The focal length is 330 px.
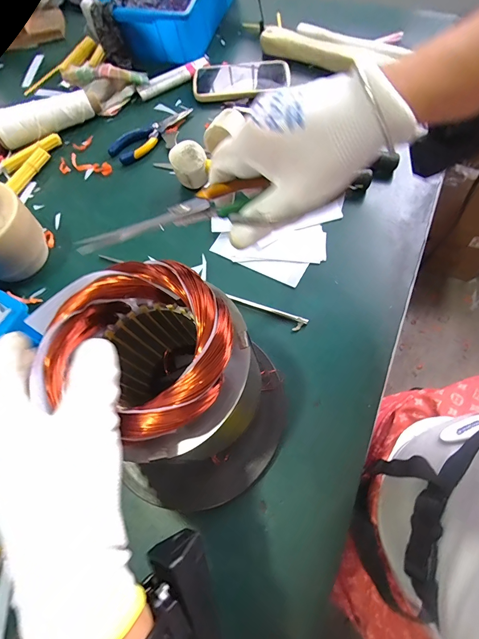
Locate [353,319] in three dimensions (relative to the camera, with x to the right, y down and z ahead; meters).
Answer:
(0.146, 0.002, 0.406)

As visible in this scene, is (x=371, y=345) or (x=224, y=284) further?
(x=224, y=284)

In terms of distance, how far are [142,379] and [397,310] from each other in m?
0.313

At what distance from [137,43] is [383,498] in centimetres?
85.4

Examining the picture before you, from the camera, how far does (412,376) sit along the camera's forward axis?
3.598 ft

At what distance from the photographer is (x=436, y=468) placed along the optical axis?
0.347m

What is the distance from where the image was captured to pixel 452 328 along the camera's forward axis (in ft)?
3.870

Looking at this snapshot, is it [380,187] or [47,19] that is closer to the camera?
[380,187]

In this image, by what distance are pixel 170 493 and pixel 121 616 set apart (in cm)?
18.0

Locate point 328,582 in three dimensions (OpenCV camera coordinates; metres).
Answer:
(0.088, 0.257, 0.310)

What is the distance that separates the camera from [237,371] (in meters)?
0.270

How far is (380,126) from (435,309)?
1.226 meters

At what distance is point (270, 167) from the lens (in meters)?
0.215

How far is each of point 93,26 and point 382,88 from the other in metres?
0.682

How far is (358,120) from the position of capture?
0.187 m

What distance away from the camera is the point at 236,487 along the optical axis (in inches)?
13.40

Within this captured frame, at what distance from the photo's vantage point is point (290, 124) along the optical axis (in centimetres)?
20.0

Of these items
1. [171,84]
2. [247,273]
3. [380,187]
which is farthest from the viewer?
[171,84]

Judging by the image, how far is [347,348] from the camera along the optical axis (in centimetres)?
39.3

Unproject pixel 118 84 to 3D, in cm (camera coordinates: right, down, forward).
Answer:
(-20.9, -41.5, 62.0)

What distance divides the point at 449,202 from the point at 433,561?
1.030 meters

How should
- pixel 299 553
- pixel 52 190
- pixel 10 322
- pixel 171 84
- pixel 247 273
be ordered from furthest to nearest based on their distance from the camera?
pixel 171 84
pixel 52 190
pixel 247 273
pixel 10 322
pixel 299 553

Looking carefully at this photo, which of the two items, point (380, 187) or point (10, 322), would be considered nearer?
point (10, 322)
